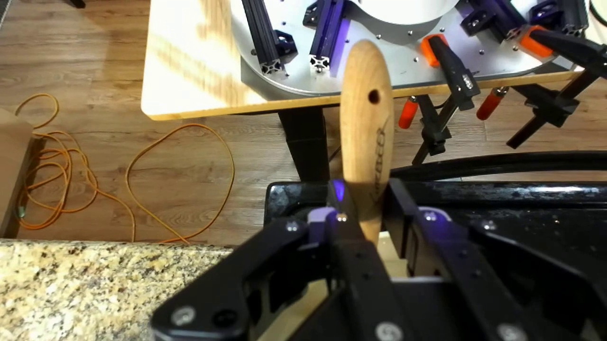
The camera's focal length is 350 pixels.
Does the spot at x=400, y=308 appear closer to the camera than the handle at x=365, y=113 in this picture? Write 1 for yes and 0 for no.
1
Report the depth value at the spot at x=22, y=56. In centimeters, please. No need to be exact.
169 cm
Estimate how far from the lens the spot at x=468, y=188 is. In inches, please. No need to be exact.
14 in
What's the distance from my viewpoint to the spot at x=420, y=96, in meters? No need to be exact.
0.51 m
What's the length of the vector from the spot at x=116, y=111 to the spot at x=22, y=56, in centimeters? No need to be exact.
64 cm
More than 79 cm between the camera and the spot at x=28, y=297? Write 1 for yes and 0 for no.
0
